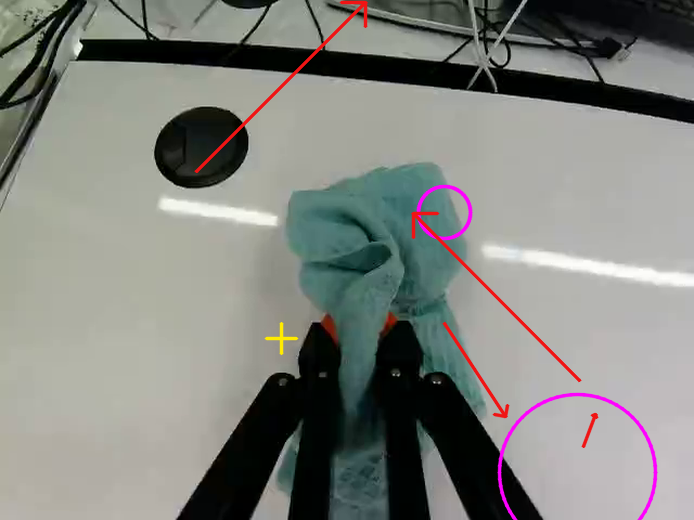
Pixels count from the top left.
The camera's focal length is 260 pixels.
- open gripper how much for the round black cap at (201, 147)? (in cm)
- Somewhere near 9 cm.
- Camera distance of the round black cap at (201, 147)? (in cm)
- Its depth is about 24 cm.
